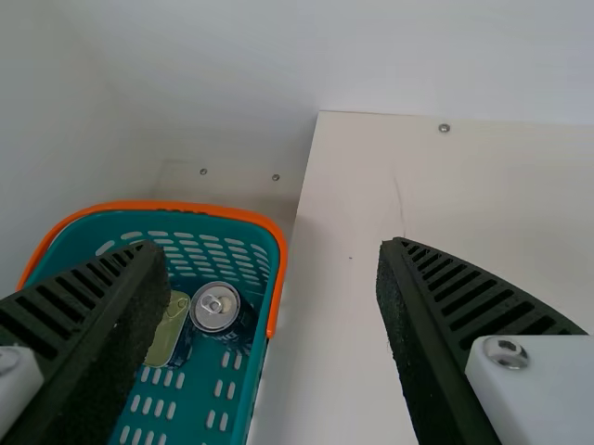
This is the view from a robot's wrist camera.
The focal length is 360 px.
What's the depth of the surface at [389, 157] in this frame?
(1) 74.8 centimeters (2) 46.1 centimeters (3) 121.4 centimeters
2
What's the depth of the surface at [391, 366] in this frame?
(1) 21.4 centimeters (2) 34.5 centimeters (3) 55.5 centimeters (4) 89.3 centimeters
2
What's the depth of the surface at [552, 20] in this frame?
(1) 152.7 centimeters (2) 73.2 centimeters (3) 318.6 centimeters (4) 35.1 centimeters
4
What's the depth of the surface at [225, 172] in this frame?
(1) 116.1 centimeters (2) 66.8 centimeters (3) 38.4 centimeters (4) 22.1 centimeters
2
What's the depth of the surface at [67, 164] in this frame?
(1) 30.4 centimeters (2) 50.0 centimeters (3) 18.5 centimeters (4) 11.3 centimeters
2
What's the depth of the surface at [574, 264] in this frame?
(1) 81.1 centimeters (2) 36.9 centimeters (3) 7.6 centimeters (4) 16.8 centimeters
2
